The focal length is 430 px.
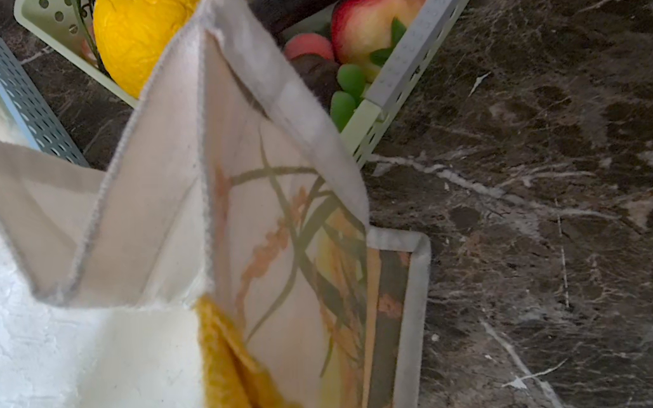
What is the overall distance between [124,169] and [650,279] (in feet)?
0.90

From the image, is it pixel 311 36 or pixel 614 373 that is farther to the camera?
pixel 311 36

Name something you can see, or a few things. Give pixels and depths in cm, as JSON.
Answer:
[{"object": "white bag", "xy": [41, 379], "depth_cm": 18.0}]

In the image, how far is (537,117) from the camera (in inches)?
11.50

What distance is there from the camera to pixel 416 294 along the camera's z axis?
0.902ft

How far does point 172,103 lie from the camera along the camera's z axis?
0.09 m

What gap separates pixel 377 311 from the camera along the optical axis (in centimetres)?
27.6

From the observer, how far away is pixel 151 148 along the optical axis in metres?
0.09

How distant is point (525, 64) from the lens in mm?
302

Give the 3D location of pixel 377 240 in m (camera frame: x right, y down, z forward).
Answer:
(0.031, 0.022, 0.286)

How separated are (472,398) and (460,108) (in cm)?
16.8

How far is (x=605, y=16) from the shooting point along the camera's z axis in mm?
300

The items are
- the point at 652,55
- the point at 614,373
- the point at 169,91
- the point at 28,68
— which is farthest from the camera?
the point at 28,68

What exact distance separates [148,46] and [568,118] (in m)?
0.25

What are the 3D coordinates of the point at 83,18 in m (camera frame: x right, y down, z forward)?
(-0.198, -0.142, 0.324)

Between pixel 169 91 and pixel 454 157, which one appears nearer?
pixel 169 91

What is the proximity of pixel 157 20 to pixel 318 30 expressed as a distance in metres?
0.13

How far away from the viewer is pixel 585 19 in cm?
30.2
